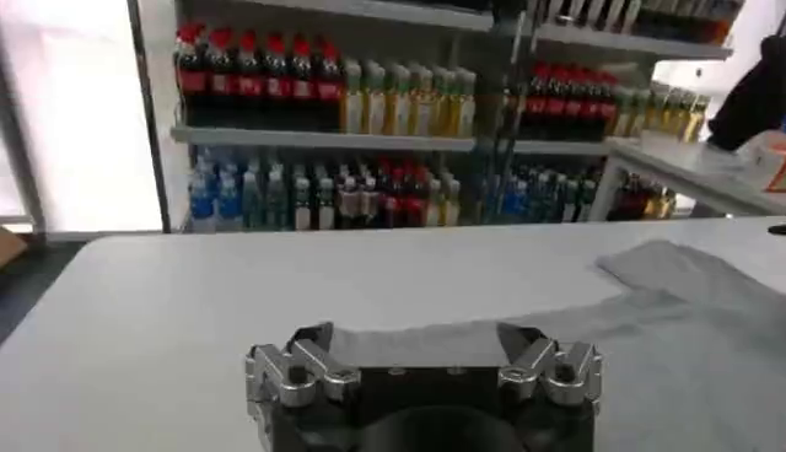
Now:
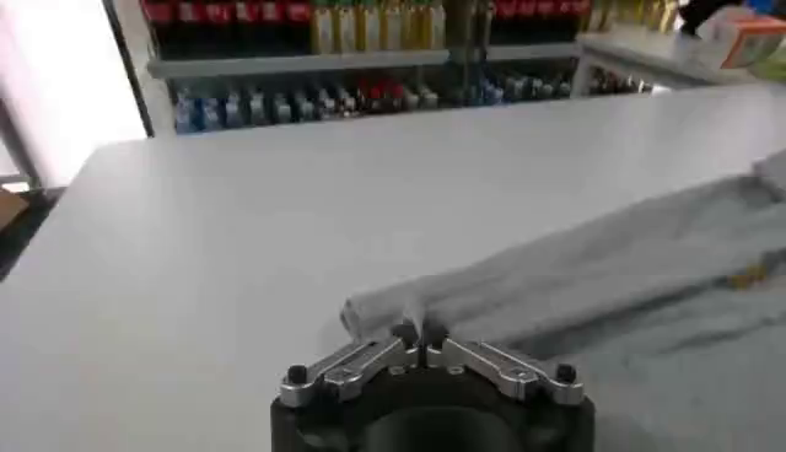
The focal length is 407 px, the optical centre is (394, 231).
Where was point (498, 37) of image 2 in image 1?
[526, 131]
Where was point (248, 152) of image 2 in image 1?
[260, 268]
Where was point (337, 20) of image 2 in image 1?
[367, 102]
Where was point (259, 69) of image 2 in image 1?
[284, 142]
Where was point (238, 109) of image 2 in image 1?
[256, 179]
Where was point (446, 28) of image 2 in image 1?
[474, 118]
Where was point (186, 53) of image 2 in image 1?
[212, 120]
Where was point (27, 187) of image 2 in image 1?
[30, 228]
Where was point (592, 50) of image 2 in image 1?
[621, 155]
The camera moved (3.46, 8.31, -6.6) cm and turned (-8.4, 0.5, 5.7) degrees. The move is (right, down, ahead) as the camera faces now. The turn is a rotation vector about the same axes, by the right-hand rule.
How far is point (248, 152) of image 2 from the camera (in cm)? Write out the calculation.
Match in image 1: (260, 268)
Lens distortion: small
With the camera's turn undone = (260, 268) rotated by (8.4, -0.5, -5.7) degrees = (258, 222)
Shift in y = 222 - 152 = 70 px
Pixels from centre = 222 - 231 = -9 px
Depth = (focal length · move down - pixels from centre · move ahead) / shift = (407 · 8.31 - (-9) · (-6.6)) / 70 = (3382.17 - 59.4) / 70 = 3322.77 / 70 = 47.5 cm
